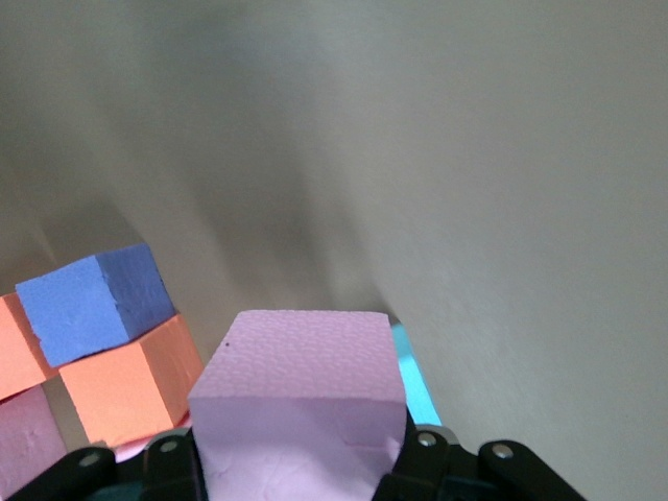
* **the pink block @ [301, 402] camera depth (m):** 0.11
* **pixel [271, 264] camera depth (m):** 0.30
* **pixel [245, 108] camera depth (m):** 0.28
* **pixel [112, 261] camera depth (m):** 0.26
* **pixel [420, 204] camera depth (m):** 0.28
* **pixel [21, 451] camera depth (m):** 0.30
